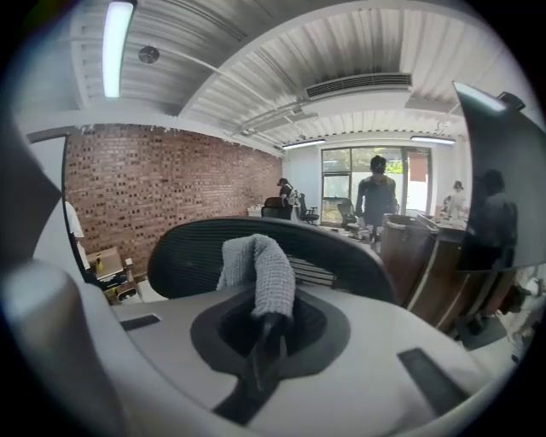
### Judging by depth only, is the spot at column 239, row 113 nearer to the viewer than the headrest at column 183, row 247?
No.

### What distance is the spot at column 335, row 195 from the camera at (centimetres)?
Roughly 335.5 centimetres.

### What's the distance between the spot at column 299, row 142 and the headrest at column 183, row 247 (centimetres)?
Close to 368.0 centimetres.

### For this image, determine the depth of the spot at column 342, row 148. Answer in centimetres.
The spot at column 342, row 148 sits about 297.8 centimetres away.

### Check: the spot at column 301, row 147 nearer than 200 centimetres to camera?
No.

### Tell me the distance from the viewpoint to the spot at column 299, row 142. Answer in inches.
I'd estimate 122.2 inches.

